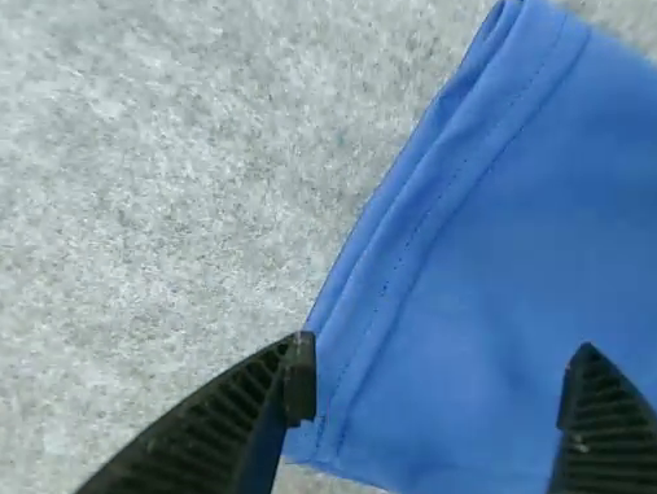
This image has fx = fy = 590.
At what distance from the camera does point (342, 219) appear?
Its depth is about 6.8 in.
Report the depth value at point (489, 27).
It's about 6.1 in away.
How far is point (82, 219) from where the picture was taken?
6.8 in from the camera.
